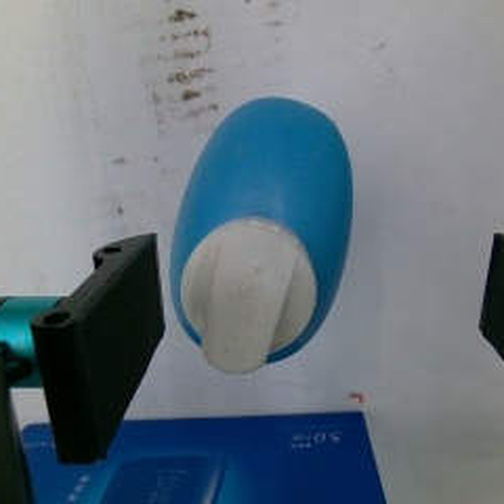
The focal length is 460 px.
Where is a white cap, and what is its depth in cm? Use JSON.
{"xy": [248, 276], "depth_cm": 10.2}
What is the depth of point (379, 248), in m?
0.301
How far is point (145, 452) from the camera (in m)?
0.296
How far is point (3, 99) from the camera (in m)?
0.283
